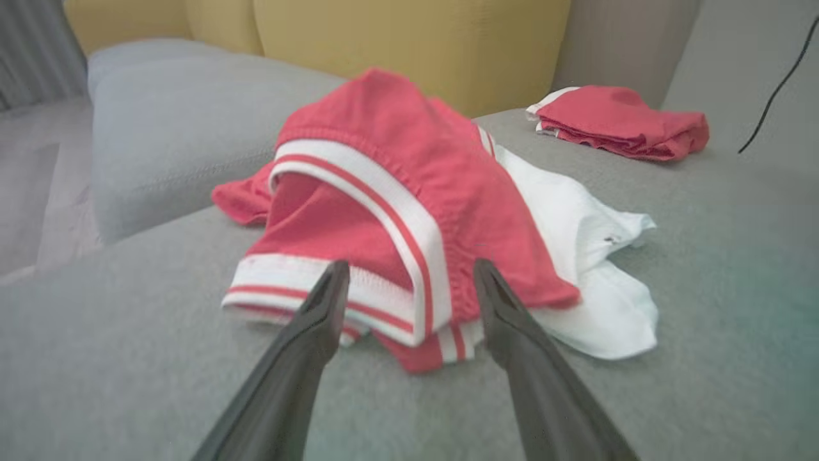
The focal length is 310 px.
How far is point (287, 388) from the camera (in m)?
0.063
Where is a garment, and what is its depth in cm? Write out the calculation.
Position in the image: (601, 117)
Opposite edges: (543, 99), (705, 144)
Size in pixels = √((705 - 543)² + (144 - 99)²) = 168 px
Physical size ≈ 18.6 cm
Depth = focal length × physical size / size in pixels = 310 × 18.6 / 168 = 34.3 cm
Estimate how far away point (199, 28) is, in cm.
177.0
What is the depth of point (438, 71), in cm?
62.4
